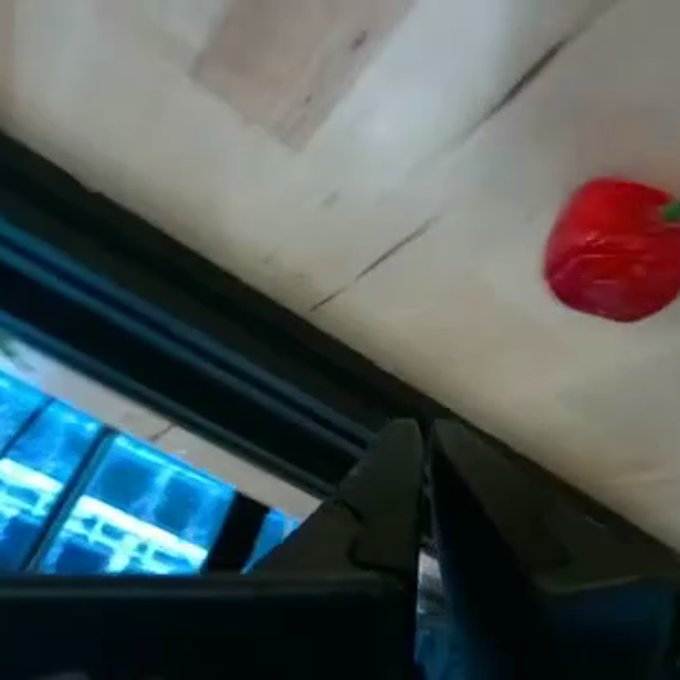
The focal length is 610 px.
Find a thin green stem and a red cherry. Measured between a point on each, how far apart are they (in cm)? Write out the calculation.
Thin green stem: at (669, 216), depth ≈ 9.5 cm
Red cherry: at (620, 254), depth ≈ 9.5 cm
Offset in the image plane ≈ 1.0 cm
Depth offset = 9.5 − 9.5 = 0.0 cm
Total distance = √(offset in the image plane² + depth offset²) = √(1.0² + 0.0²) = 1.0 cm
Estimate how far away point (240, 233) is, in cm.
14.4
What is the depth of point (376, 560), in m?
0.06
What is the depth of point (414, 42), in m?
0.09
